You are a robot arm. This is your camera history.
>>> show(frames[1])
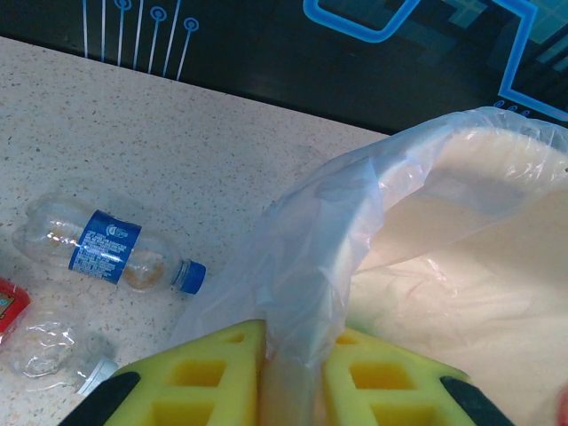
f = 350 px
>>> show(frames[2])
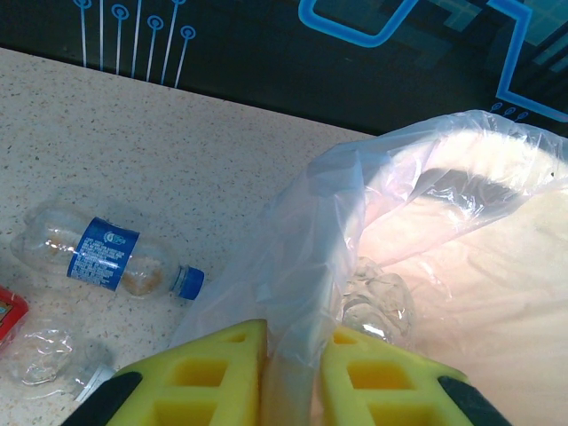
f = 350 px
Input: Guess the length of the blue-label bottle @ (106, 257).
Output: 6 inches.
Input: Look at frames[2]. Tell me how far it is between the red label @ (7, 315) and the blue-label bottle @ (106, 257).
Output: 3 inches.
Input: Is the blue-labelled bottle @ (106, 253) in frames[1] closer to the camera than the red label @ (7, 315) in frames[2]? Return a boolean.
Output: False
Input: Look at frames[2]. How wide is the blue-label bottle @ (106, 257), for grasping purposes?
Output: 2 inches.
